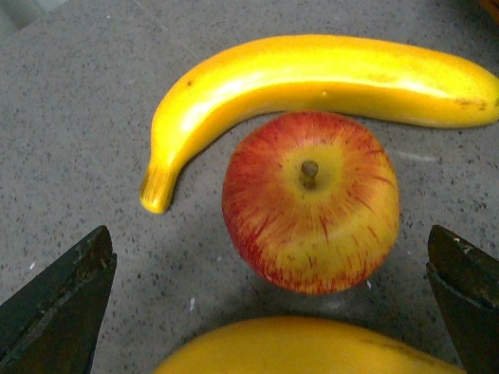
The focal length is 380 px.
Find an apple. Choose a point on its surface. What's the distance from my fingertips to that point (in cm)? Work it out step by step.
Where the fingertips would meet: pixel (261, 231), depth ≈ 10.2 cm
Apple: pixel (311, 194), depth ≈ 13.4 cm
Forward = object depth - fingertip depth = 13.4 - 10.2 = 3.2 cm
Right of the fingertips ≈ 2.1 cm
Down from the fingertips ≈ -0.6 cm
Distance = √(forward² + right² + down²) = √(3.2² + 2.1² + (-0.6)²) = 3.9 cm
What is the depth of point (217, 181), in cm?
21.4
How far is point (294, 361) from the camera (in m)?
0.131
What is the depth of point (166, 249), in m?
0.200
